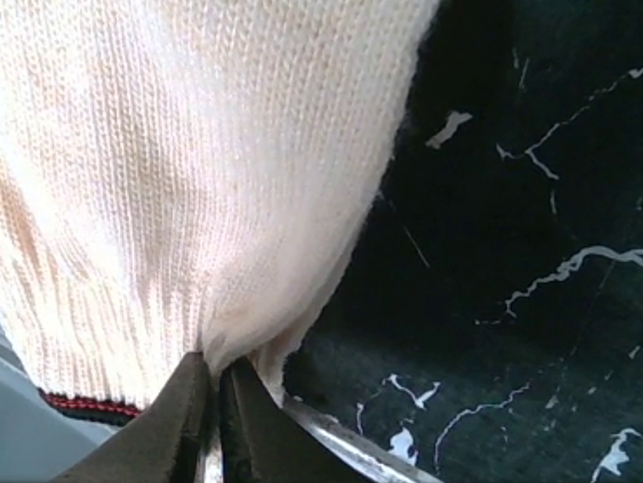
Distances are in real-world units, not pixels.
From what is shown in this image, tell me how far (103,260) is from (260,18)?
0.211ft

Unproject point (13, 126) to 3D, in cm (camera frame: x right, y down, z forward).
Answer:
(-5.4, -2.0, 11.6)

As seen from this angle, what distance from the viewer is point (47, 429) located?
270 mm

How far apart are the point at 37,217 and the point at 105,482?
0.076 m

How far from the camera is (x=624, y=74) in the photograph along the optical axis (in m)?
0.091

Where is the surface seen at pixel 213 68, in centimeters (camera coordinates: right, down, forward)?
(-1.5, -2.4, 9.4)

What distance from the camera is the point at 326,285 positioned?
13.5cm

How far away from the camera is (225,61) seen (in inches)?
3.67

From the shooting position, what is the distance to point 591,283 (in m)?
0.112

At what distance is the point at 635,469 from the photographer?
0.133 metres

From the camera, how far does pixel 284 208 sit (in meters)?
0.109

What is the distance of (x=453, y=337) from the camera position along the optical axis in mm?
133

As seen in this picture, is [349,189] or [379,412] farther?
[379,412]

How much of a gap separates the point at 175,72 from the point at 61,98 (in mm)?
23

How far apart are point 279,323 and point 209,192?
0.030 meters

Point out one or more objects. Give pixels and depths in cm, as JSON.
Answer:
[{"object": "red cuff", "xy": [91, 408], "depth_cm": 16.3}]

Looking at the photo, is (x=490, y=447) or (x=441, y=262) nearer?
(x=441, y=262)

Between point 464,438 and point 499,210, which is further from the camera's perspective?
point 464,438
